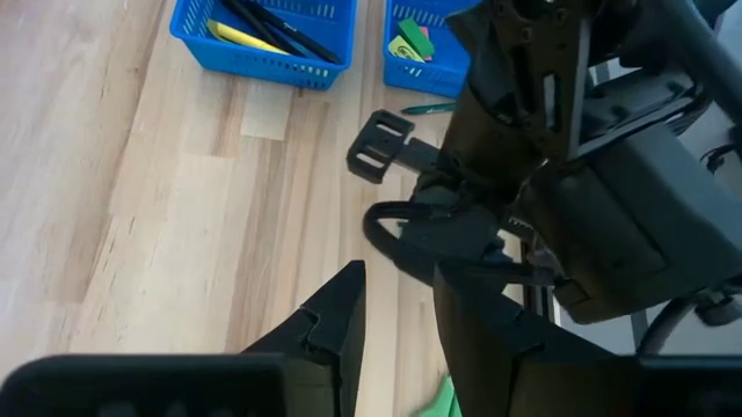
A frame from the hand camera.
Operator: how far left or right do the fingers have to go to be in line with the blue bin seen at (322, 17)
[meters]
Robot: left: 0.060
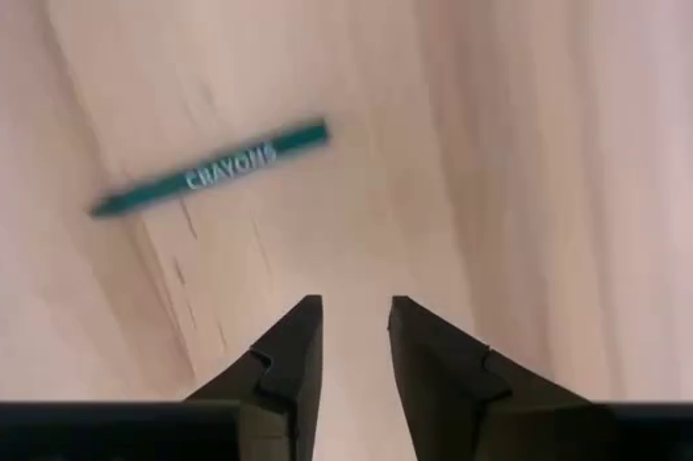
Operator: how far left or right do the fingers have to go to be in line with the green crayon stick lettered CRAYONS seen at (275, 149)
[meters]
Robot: left: 0.025
